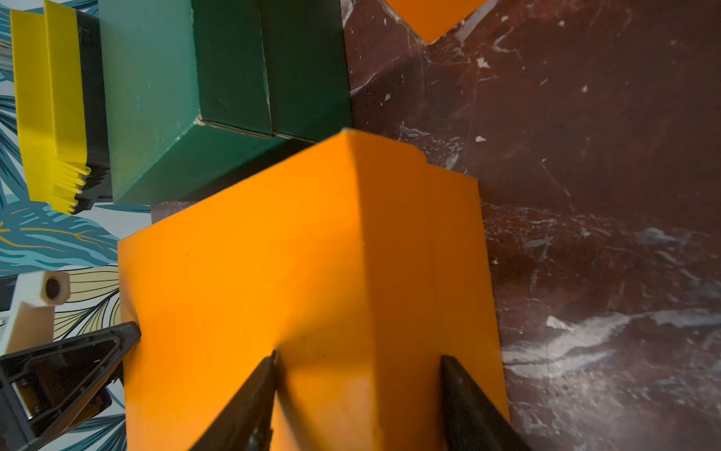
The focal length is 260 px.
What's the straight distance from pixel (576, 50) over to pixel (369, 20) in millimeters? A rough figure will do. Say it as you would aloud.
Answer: one hundred forty millimetres
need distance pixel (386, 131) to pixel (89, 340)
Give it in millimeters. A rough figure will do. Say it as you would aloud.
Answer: two hundred ninety-four millimetres
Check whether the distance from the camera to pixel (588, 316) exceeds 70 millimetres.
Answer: yes
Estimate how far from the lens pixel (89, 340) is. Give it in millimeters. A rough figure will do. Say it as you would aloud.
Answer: two hundred twenty millimetres
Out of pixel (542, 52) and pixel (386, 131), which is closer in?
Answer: pixel (542, 52)
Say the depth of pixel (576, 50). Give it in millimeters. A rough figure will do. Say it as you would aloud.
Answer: one hundred twenty-seven millimetres
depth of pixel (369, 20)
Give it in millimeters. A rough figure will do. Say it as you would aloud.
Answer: two hundred millimetres
